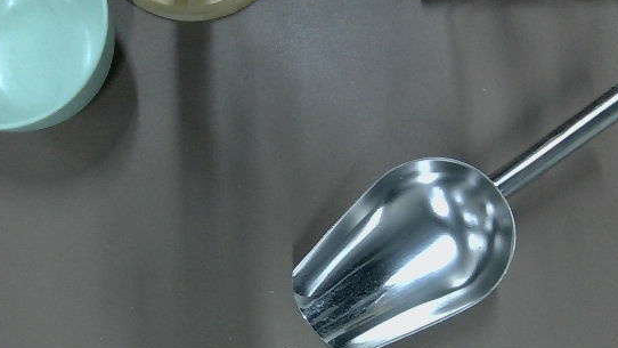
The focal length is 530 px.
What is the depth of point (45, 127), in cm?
34.1
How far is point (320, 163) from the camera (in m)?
0.37
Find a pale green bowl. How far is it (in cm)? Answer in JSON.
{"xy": [16, 47], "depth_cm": 37.2}
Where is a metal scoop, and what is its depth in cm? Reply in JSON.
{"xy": [409, 258], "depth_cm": 34.0}
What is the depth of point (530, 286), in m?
0.35
